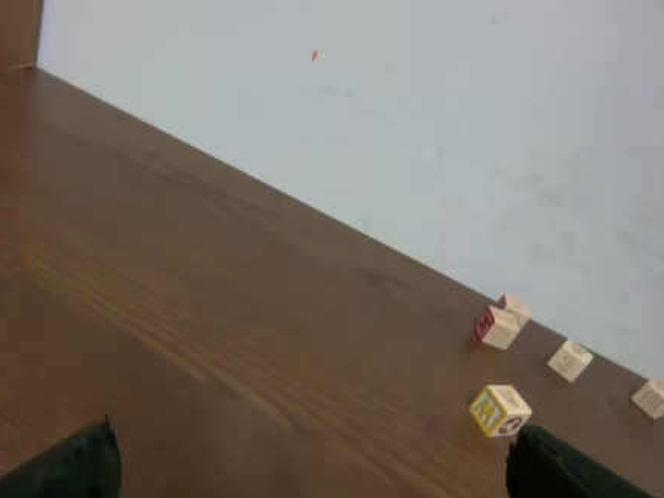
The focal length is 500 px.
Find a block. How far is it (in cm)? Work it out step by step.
Pixel: (500, 410)
Opposite edges: (482, 428), (517, 394)
Span in pixels = √((517 − 482)² + (428 − 394)²) = 49 px
Actual span ≈ 4.0 cm
Distance = focal length × actual span / span in pixels = 500 × 4.0 / 49 = 40.8 cm
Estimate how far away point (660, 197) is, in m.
0.524
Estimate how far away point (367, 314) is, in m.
0.481
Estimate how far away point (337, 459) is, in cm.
32.2
